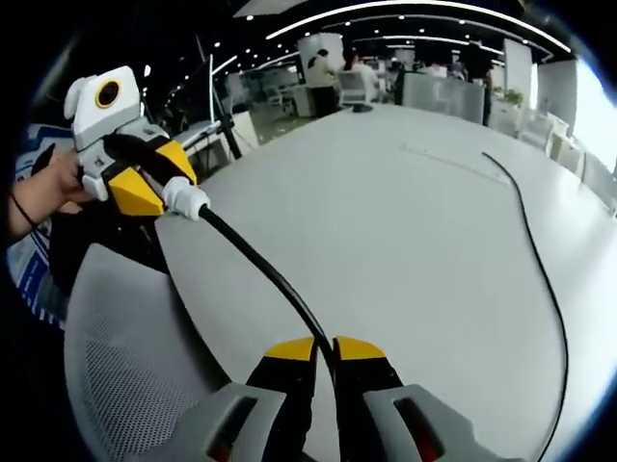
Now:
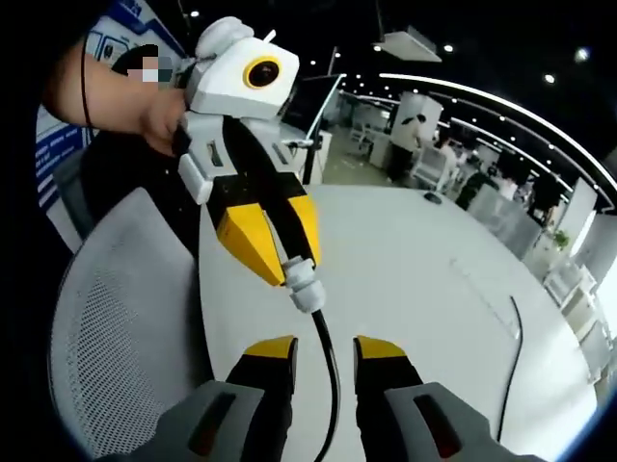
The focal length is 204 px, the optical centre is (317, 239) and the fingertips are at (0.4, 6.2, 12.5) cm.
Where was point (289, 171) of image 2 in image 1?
[157, 136]
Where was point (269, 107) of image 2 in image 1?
[128, 110]
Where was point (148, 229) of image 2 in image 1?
[116, 271]
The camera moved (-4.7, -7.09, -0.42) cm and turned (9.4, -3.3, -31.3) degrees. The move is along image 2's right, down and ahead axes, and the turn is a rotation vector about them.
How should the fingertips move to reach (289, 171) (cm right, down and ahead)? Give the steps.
Match in image 1: (157, 136)
Lens distortion: too large to triangulate
Depth by eye ≈ 13.8 cm
Right of the camera ≈ -2.0 cm
Down from the camera ≈ -4.8 cm
From the fingertips = (right, down, depth) - fingertips = (-2.0, -4.8, 13.8) - (0.4, 6.2, 12.5) = (-2.4, -11.0, 1.3) cm
Would the fingertips close on that exact spot? no
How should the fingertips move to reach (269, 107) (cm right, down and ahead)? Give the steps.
Match in image 1: (128, 110)
Lens distortion: too large to triangulate
Depth by eye ≈ 13.1 cm
Right of the camera ≈ -3.7 cm
Down from the camera ≈ -10.3 cm
From the fingertips = (right, down, depth) - fingertips = (-3.7, -10.3, 13.1) - (0.4, 6.2, 12.5) = (-4.1, -16.5, 0.6) cm
Would the fingertips close on that exact spot? no
